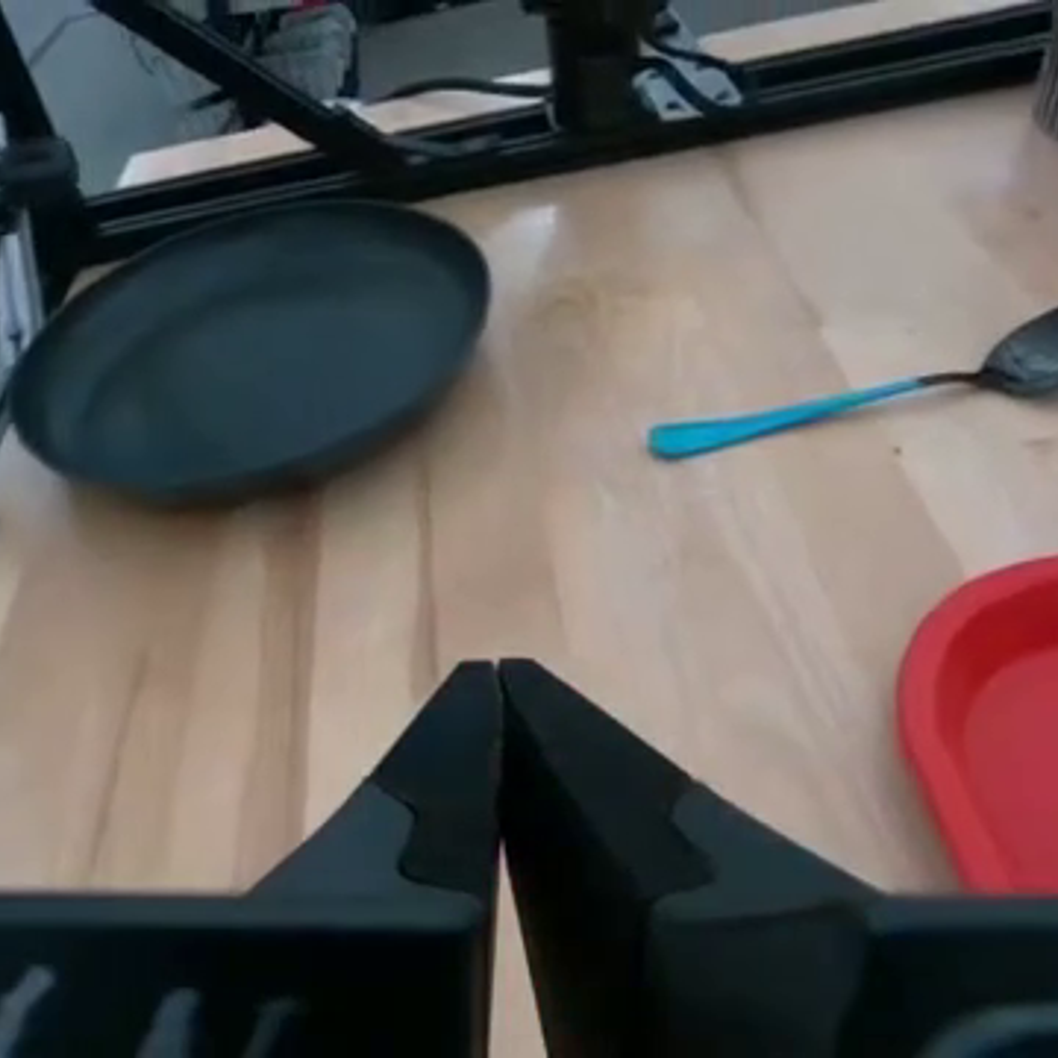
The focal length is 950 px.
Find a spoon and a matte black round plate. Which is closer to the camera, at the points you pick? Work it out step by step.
Spoon: at (1056, 351), depth ≈ 37.3 cm
Matte black round plate: at (271, 339), depth ≈ 51.9 cm
Comparison: 37.3 < 51.9
Closer: spoon
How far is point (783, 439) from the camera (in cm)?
39.3
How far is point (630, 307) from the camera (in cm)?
48.3
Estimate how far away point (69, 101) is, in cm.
282.6
